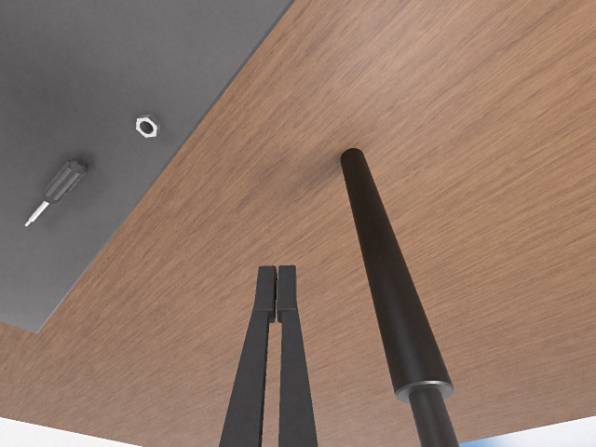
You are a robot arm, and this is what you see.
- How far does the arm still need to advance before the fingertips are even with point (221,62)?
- ~108 mm
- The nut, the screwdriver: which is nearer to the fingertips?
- the nut
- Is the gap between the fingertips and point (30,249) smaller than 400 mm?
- yes
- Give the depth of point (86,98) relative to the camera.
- ~186 mm
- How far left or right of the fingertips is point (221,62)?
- 35 mm left
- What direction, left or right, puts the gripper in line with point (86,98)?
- left
